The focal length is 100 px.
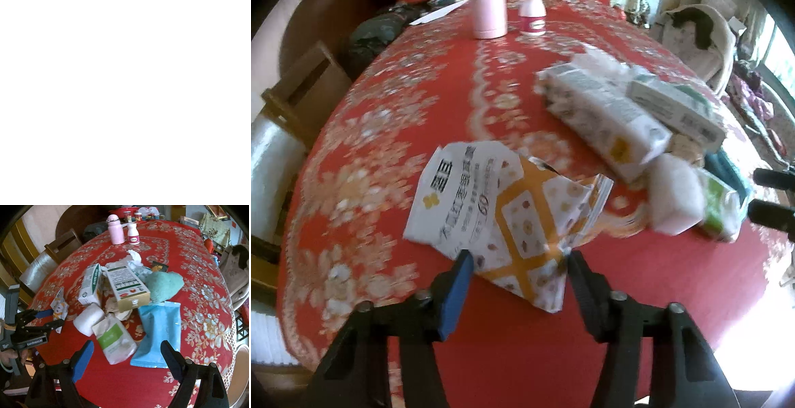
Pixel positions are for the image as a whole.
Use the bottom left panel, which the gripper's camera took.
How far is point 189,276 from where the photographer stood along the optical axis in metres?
0.221

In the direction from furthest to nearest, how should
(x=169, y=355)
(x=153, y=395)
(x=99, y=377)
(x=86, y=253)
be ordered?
(x=86, y=253) → (x=99, y=377) → (x=153, y=395) → (x=169, y=355)

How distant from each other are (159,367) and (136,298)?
0.115 meters

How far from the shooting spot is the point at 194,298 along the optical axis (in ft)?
0.611

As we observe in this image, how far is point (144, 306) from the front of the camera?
16.8 cm

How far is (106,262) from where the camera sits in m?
0.300

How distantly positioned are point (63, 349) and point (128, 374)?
0.503 feet

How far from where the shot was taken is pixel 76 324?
0.512 ft

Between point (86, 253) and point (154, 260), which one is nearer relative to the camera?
point (154, 260)

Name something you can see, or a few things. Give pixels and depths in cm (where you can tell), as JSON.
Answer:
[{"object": "white foam block", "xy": [89, 319], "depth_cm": 16.2}, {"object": "flat light blue packet", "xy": [160, 329], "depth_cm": 14.4}, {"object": "soft teal cloth", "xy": [165, 283], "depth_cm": 15.4}, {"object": "red label", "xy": [134, 239], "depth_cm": 32.6}, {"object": "pink bottle", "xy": [115, 229]}]

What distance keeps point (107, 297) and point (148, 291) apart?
11.7 centimetres

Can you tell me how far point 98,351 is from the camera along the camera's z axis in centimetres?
17.0

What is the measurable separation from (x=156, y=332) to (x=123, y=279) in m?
0.102

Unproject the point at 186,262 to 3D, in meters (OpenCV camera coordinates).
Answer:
(0.217, -0.186, 0.252)

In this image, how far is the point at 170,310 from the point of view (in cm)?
16.9

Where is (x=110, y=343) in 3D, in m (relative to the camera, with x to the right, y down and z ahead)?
(-0.024, 0.046, 0.152)

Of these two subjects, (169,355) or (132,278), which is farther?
(132,278)

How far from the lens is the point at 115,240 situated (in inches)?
14.00
